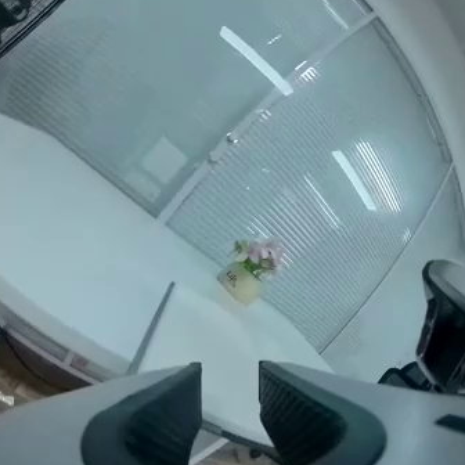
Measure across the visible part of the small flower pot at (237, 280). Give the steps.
Actual span ≈ 11.8 cm
Opposite edges: (226, 267), (256, 298)
Span in the image = sqrt((256 - 226)^2 + (298 - 267)^2) = 43 px
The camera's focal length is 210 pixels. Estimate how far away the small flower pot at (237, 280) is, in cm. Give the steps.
Distance from the camera = focal length * actual span / span in the image = 210 * 11.8 / 43 = 57.6 cm
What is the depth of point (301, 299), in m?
0.947
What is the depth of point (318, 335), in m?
1.053
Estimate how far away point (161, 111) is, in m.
0.590
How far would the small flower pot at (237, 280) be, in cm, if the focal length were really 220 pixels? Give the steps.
Distance from the camera = focal length * actual span / span in the image = 220 * 11.8 / 43 = 60.4 cm
